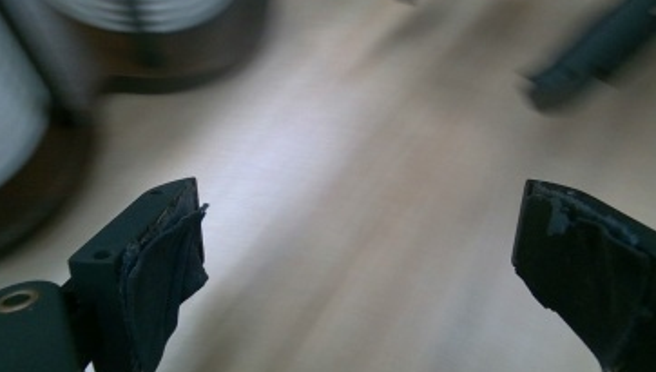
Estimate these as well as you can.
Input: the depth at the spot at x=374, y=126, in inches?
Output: About 7.2 inches
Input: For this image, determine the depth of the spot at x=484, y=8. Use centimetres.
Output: About 24.5 centimetres
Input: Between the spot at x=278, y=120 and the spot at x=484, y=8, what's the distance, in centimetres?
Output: About 16.0 centimetres
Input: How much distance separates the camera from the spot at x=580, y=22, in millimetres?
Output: About 263 millimetres
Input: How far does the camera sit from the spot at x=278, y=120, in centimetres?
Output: About 17.3 centimetres
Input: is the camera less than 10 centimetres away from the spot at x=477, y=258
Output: Nope
